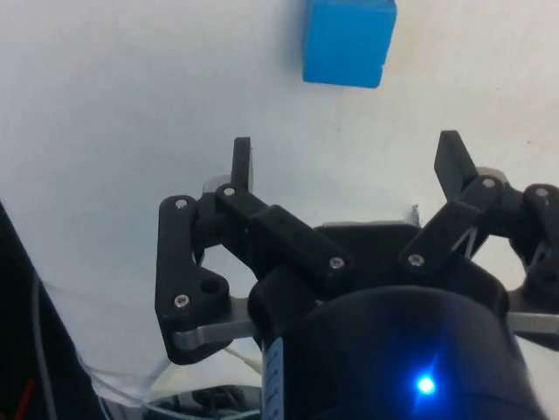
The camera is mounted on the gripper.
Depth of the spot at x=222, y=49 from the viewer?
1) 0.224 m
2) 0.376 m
2
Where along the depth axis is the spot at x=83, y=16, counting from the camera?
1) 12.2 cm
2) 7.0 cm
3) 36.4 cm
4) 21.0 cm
3
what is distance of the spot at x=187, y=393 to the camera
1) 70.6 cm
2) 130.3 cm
1
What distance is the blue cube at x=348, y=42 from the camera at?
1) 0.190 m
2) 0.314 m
2
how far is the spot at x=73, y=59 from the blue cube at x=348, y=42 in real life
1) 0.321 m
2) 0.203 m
2
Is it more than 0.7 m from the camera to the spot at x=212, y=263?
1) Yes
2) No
2
